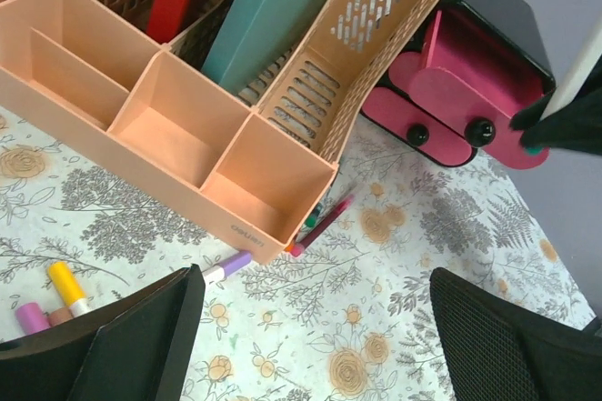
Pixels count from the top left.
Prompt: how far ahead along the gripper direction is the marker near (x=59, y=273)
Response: 5.9 cm

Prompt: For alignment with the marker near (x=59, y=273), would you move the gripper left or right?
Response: left

